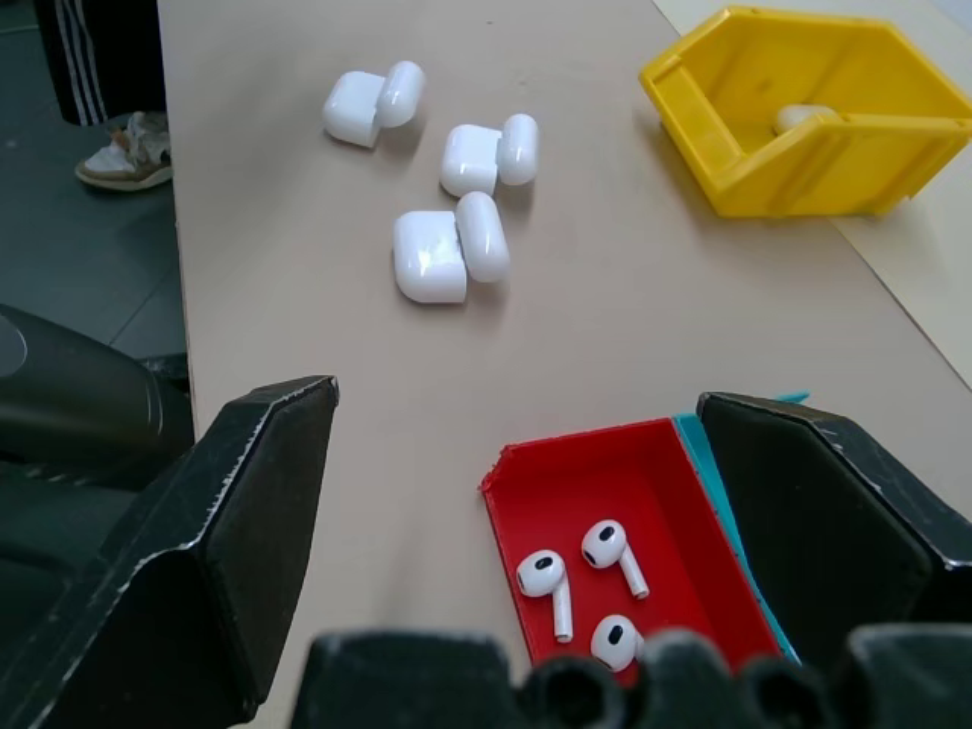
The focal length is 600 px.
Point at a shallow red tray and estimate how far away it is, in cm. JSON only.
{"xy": [629, 474], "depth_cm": 24.7}
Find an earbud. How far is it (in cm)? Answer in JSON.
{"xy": [605, 547], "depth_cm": 21.7}
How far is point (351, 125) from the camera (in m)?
0.323
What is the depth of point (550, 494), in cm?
23.5
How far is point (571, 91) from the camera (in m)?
0.405
